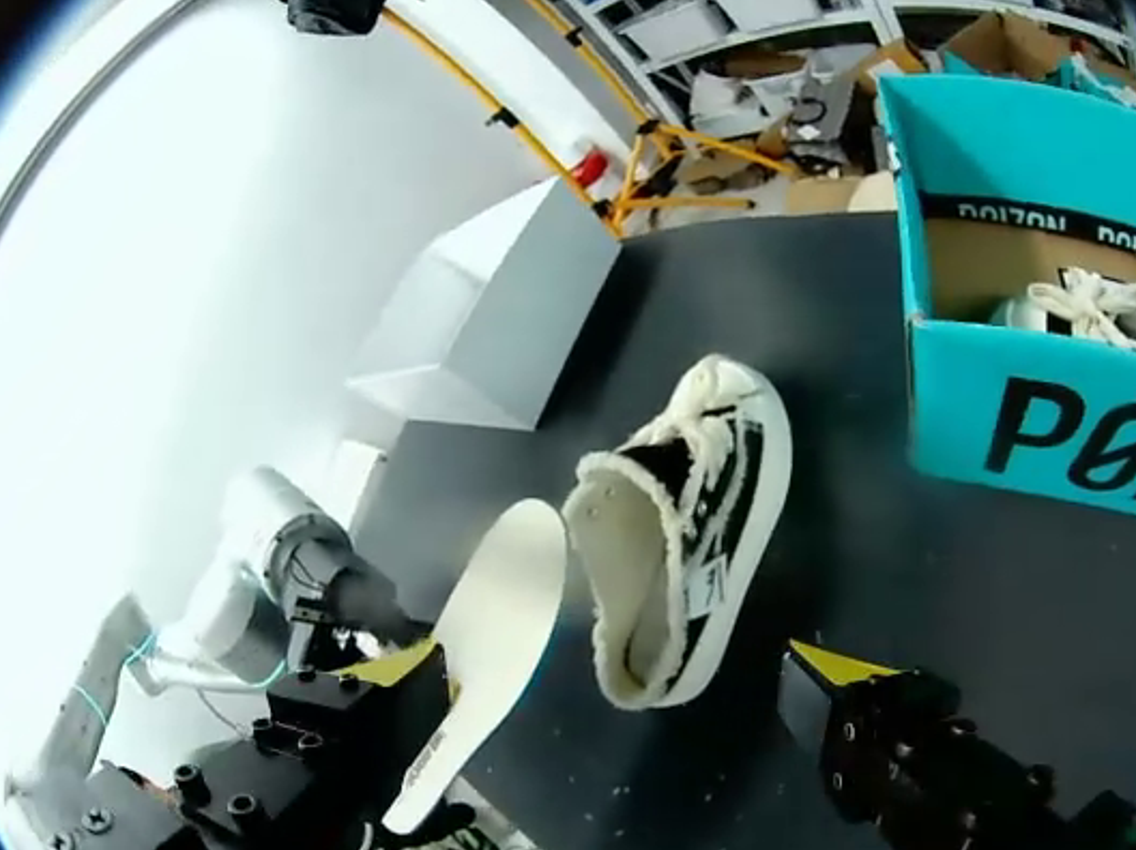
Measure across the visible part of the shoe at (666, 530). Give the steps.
Physical span ≈ 13.1 cm
Endpoints: (570, 493), (756, 566)
Span in pixels = √((756 − 570)² + (566 − 493)²) = 200 px
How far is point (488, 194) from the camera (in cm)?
155.3
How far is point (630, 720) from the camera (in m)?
0.315
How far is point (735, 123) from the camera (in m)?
1.672
